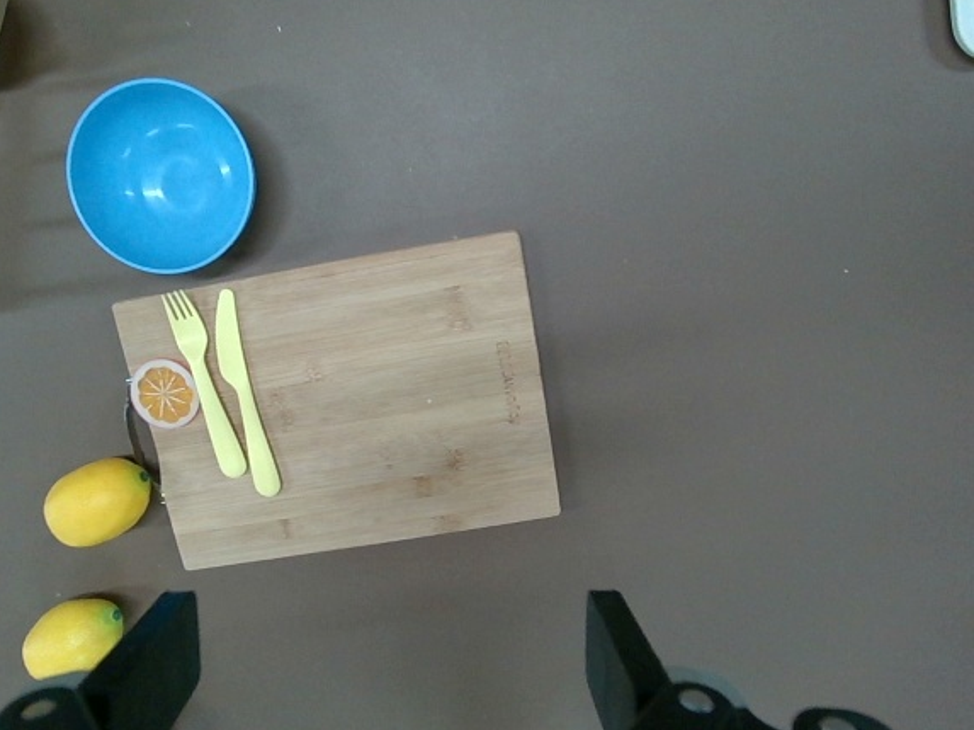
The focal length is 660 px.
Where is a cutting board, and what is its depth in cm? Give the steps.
Position in the image: (381, 399)
Edges: (154, 432), (539, 373)
Apparent size = √((539 - 154)² + (432 - 373)²) = 389 px
True size ≈ 32.0 cm
Distance = focal length × true size / apparent size = 660 × 32.0 / 389 = 54.3 cm
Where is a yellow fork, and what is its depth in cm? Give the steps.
Position in the image: (199, 375)
Edges: (176, 292), (238, 476)
Apparent size = √((238 - 176)² + (476 - 292)²) = 194 px
True size ≈ 15.7 cm
Distance = focal length × true size / apparent size = 660 × 15.7 / 194 = 53.4 cm
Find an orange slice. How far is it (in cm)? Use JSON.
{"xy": [165, 392], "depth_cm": 53.4}
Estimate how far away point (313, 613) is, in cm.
58.7
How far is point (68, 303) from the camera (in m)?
0.539
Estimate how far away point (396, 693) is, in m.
0.600
